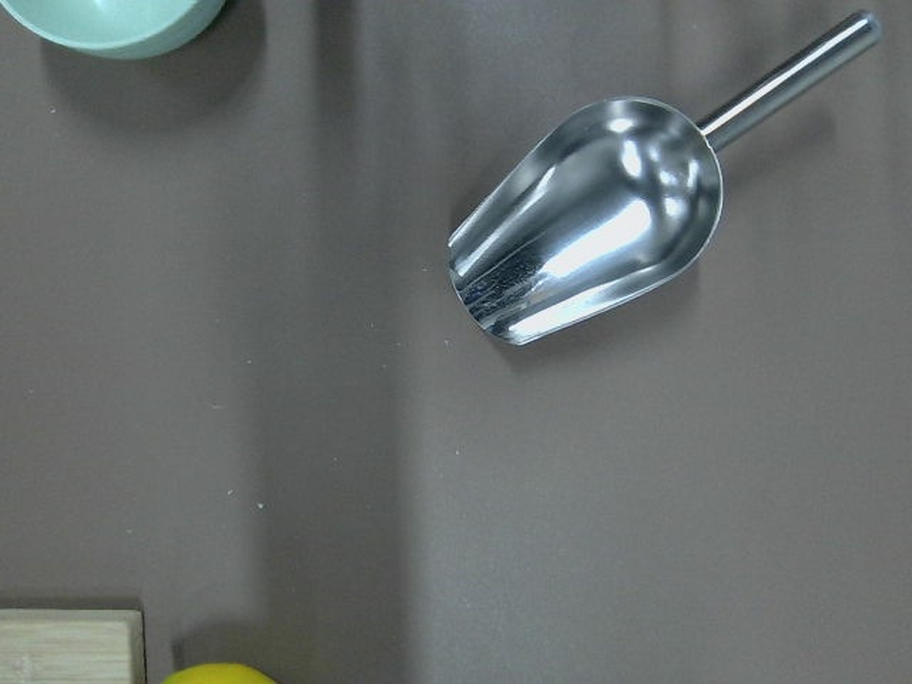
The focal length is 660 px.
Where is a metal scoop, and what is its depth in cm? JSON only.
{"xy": [609, 207], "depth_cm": 35.0}
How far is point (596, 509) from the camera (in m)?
0.375
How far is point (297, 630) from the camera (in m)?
0.382
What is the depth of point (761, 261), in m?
0.371
